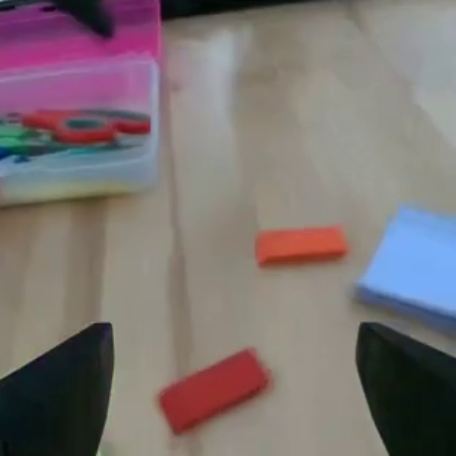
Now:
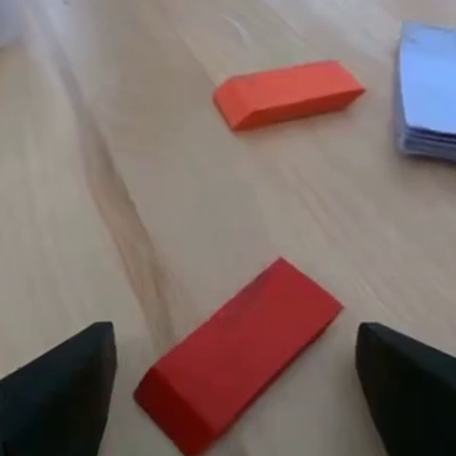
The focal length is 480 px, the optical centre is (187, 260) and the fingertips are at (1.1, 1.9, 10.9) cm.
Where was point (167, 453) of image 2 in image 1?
[163, 428]
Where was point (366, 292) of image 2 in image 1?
[296, 379]
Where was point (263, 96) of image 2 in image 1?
[280, 247]
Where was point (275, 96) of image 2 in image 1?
[286, 247]
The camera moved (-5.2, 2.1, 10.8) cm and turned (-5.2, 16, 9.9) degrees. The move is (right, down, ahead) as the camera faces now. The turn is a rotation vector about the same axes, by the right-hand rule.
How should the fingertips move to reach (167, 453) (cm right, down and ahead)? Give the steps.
Same point in image 1: (163, 428)
Lens distortion: small
With the camera's turn undone = (163, 428) rotated by (5.2, -16, -9.9) degrees = (53, 400)
Disparity in x = 53 - 167 = -114 px
Pixels from centre = 53 - 187 = -134 px
Depth = (focal length × move right - pixels from centre × move ahead) / disparity = (480 × (-5.2) - (-134) × 10.8) / (-114) = (-2496 - (-1447.2)) / (-114) = -1048.8 / (-114) = 9.2 cm
Right of the camera = (x - centre x) × depth / focal length = (167 - 187) × 9.2 / 480 = -0.4 cm
Down from the camera = (y - centre y) × depth / focal length = (453 - 260) × 9.2 / 480 = 3.7 cm
Offset = (right, down, depth) - fingertips = (-0.4, 3.7, 9.2) - (1.1, 1.9, 10.9) = (-1.5, 1.8, -1.7) cm
If I closed now, would that point be between the fingertips? maybe
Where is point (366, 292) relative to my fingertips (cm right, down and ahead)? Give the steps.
Same point in image 1: (296, 379)
Lens distortion: small
With the camera's turn undone = (296, 379) rotated by (5.2, -16, -9.9) degrees = (174, 323)
Disparity in x = 174 - 366 = -192 px
Pixels from centre = 174 - 187 = -13 px
Depth = (focal length × move right - pixels from centre × move ahead) / disparity = (480 × (-5.2) - (-13) × 10.8) / (-192) = (-2496 - (-140.4)) / (-192) = -2355.6 / (-192) = 12.3 cm
Right of the camera = (x - centre x) × depth / focal length = (366 - 187) × 12.3 / 480 = 4.6 cm
Down from the camera = (y - centre y) × depth / focal length = (292 - 260) × 12.3 / 480 = 0.8 cm
Offset = (right, down, depth) - fingertips = (4.6, 0.8, 12.3) - (1.1, 1.9, 10.9) = (3.5, -1.1, 1.4) cm
If I closed now, would that point be between the fingertips? no
